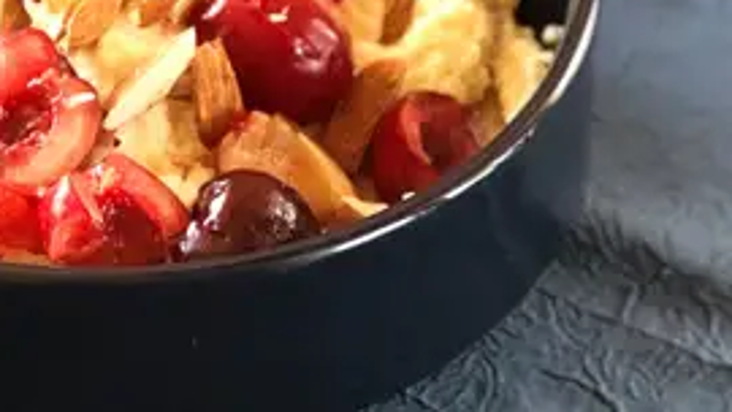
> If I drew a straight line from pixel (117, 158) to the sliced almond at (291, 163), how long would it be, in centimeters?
around 2.5 centimetres
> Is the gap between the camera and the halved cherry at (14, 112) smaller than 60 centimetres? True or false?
true
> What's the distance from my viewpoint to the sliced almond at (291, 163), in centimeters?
around 46.3 centimetres
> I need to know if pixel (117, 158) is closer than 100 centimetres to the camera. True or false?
true
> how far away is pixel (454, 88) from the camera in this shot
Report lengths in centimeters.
around 48.1 centimetres
